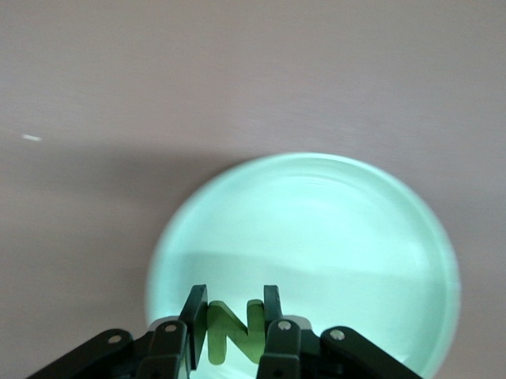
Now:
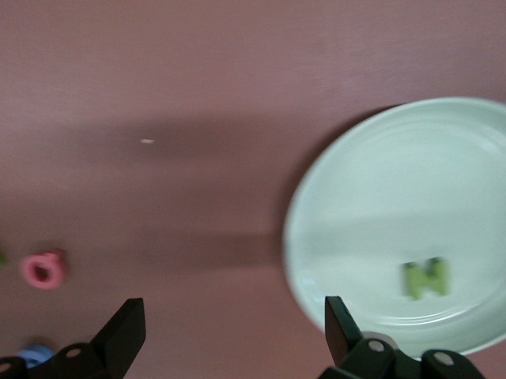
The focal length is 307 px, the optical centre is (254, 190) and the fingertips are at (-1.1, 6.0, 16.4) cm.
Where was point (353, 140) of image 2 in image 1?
[246, 178]
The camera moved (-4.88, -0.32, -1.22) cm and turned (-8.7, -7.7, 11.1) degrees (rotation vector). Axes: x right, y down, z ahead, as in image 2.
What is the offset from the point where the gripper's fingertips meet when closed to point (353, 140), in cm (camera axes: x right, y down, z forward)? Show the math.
Same point in image 1: (246, 178)
Lens distortion: small
Corrected for the turn = (246, 178) rotated by (8.7, 7.7, -11.1) degrees = (281, 128)
Shift in x = 281 − 353 = -72 px
Pixels from centre = 281 − 254 = 27 px
Depth = (focal length × move right − pixels from centre × move ahead) / shift = (307 × (-4.88) − 27 × (-1.22)) / (-72) = (-1498.16 − (-32.94)) / (-72) = -1465.22 / (-72) = 20.4 cm
Right of the camera = (x − centre x) × depth / focal length = (353 − 254) × 20.4 / 307 = 6.6 cm
Down from the camera = (y − centre y) × depth / focal length = (140 − 190) × 20.4 / 307 = -3.3 cm
Offset = (right, down, depth) − fingertips = (6.6, -3.3, 20.4) − (-1.1, 6.0, 16.4) = (7.7, -9.3, 4.0) cm
Between the fingers? no
